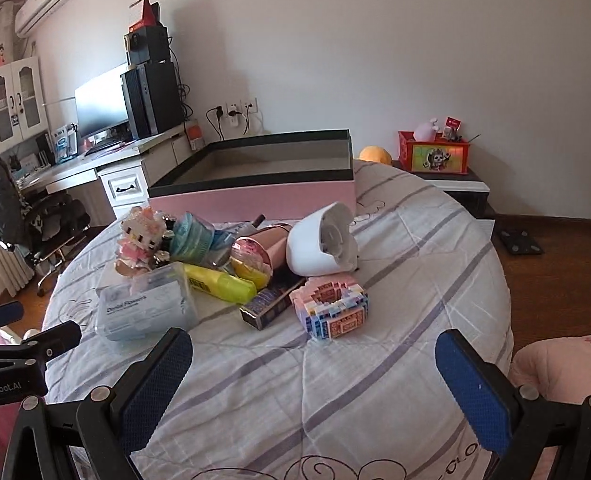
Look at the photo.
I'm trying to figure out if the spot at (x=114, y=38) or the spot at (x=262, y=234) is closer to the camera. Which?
That's the spot at (x=262, y=234).

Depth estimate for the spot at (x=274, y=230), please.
Close to 258 millimetres.

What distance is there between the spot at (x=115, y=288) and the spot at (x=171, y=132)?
My estimate is 1299 millimetres.

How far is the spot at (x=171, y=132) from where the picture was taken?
It's 1294 millimetres away.

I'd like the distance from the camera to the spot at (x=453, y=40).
1058 millimetres, roughly.

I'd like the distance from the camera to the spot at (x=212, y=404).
It's 159 millimetres away.

